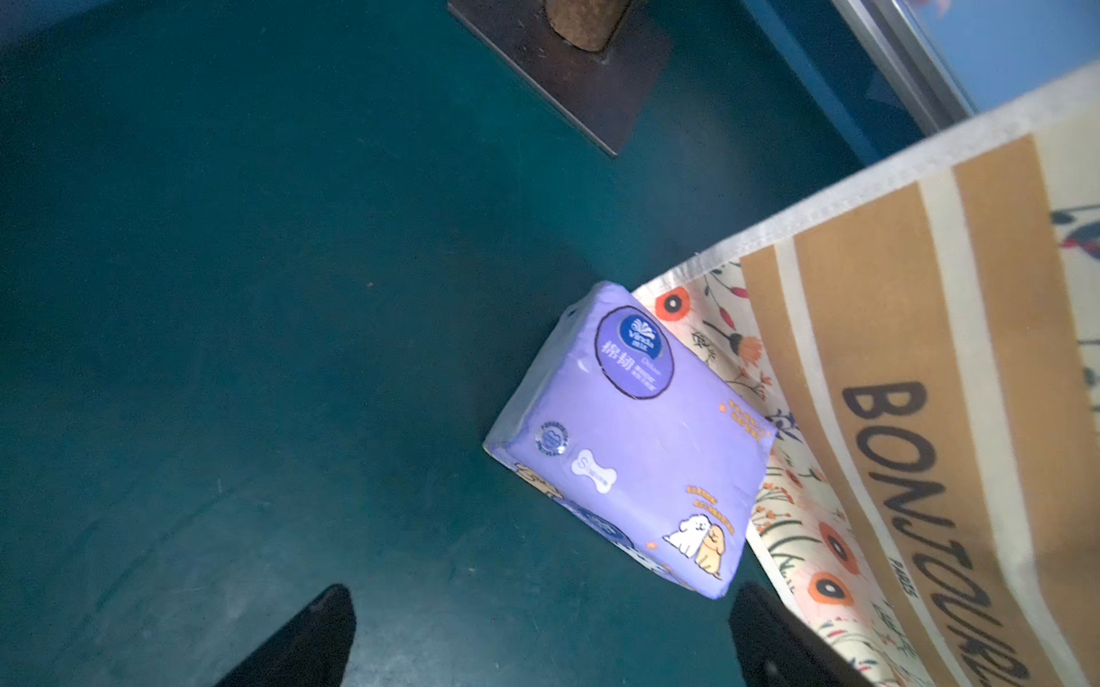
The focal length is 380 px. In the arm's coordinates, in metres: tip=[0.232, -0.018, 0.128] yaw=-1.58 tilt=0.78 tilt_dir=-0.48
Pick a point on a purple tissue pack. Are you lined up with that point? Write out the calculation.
Purple tissue pack: at (624, 430)
Going straight down, the gripper lands at: (453, 503)
Error right in the image: about 0.064 m
Error up in the image: about 0.034 m
Image right, in the arm's axes = (cos(yaw), sin(yaw)) = (cos(-1.58), sin(-1.58)) = (-0.009, -1.000)
Image up, in the arm's axes = (-sin(yaw), cos(yaw)) = (1.000, -0.009)
Move = error right * image right + error up * image up = 0.064 * (-0.009, -1.000) + 0.034 * (1.000, -0.009) = (0.033, -0.064) m
Goal = tip + move = (0.232, -0.018) + (0.033, -0.064) = (0.265, -0.082) m
Length of the move = sqrt(0.033^2 + (-0.064)^2) = 0.072 m
Lined up (within 0.02 m)? 0.072 >= 0.02, so no
